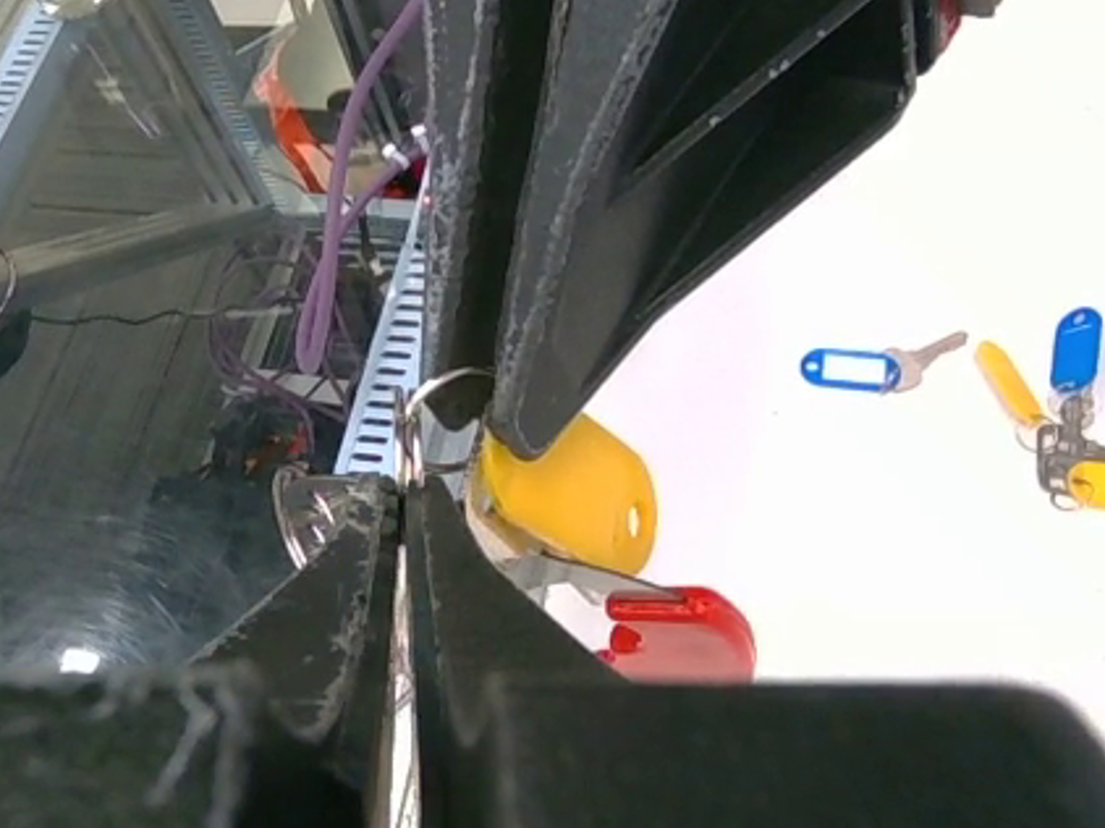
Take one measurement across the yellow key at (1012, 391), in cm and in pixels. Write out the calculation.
Real size ~ 4.7 cm
Edge pixels: (982, 345), (1035, 426)
Size in the image = sqrt((1035 - 982)**2 + (426 - 345)**2) = 97 px
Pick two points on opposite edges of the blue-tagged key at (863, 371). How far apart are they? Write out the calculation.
Real size ~ 4.7 cm
Edge pixels: (802, 366), (898, 374)
Size in the image = sqrt((898 - 802)**2 + (374 - 366)**2) = 96 px
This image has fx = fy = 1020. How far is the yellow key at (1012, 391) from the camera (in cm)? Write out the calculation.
Depth = focal length * real size / size in the image = 1020 * 4.7 / 97 = 49.4 cm
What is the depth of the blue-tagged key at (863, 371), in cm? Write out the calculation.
Depth = focal length * real size / size in the image = 1020 * 4.7 / 96 = 49.9 cm
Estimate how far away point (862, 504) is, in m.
0.492
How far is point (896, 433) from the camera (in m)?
0.506
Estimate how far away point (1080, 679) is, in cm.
43.7
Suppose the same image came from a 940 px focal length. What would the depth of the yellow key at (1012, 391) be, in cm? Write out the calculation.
Depth = focal length * real size / size in the image = 940 * 4.7 / 97 = 45.5 cm
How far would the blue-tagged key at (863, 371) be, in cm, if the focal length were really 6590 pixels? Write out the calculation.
Depth = focal length * real size / size in the image = 6590 * 4.7 / 96 = 322.6 cm
